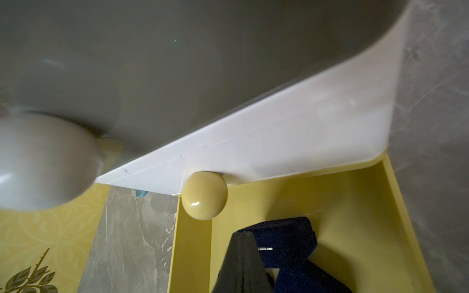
(1) teleop here, will the yellowish knob fit between the pads at 0.01 metres open?
Solution: no
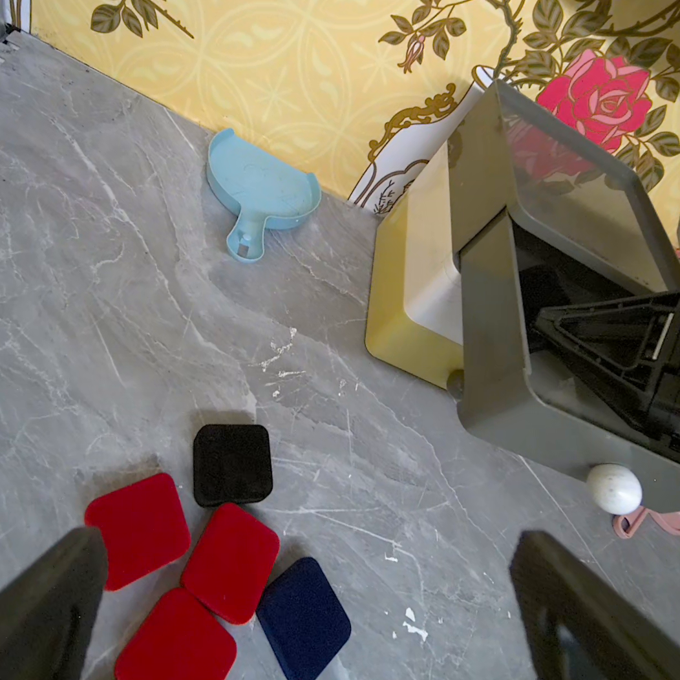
(2) teleop here, will the close black velvet rounded-square box fit between the pads at 0.032 metres open?
Solution: no
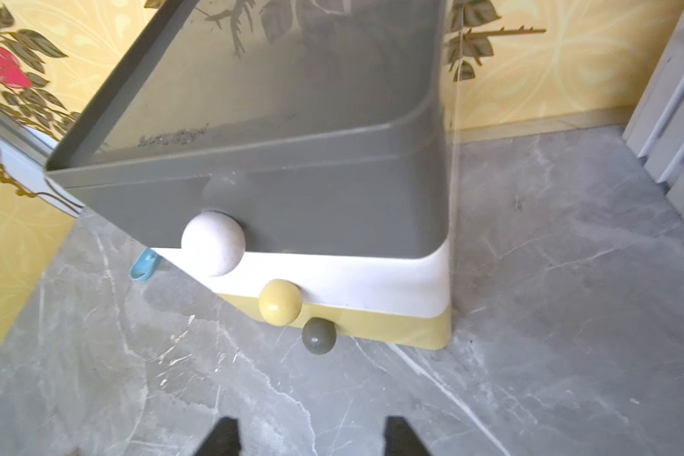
(3) teleop here, will the pale yellow knob fit between the pads at 0.06 metres open?
Solution: yes
